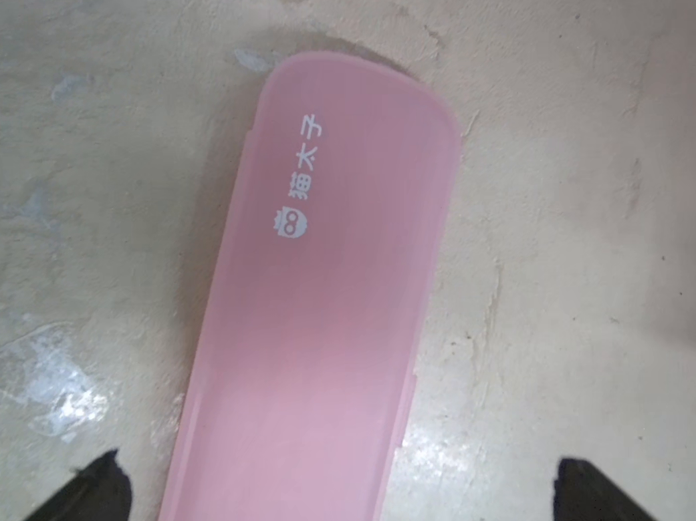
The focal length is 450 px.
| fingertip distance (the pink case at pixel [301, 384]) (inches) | 2.2 |
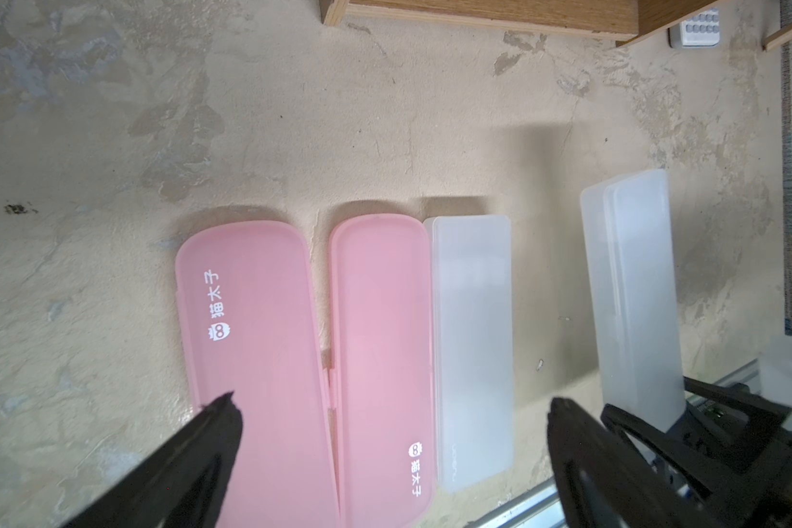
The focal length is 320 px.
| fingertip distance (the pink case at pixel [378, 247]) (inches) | 5.4 |
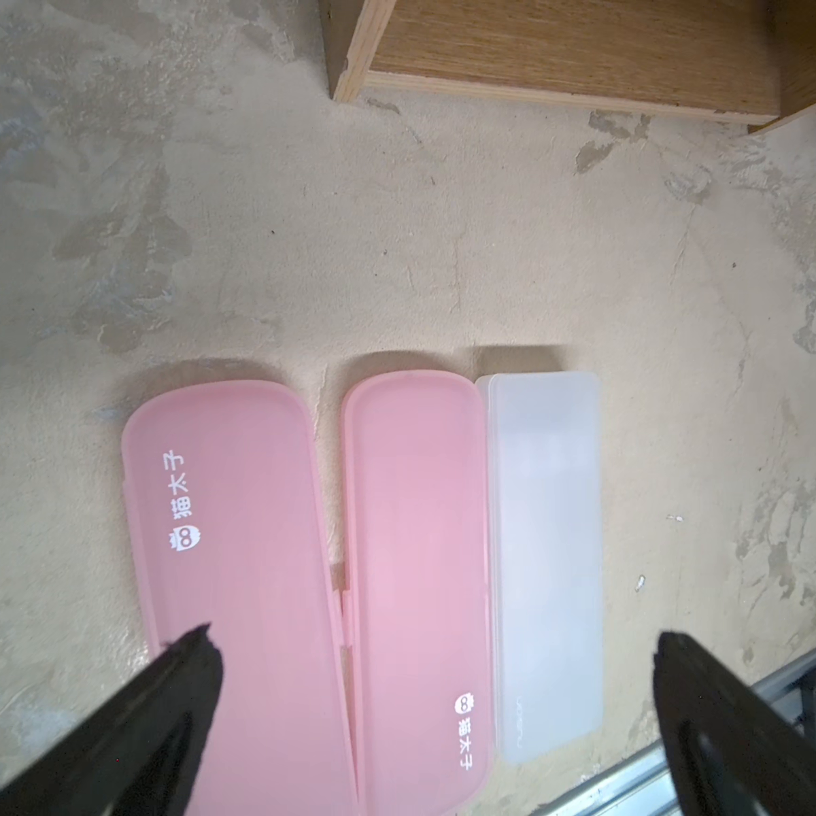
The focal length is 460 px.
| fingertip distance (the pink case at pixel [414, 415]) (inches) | 5.4 |
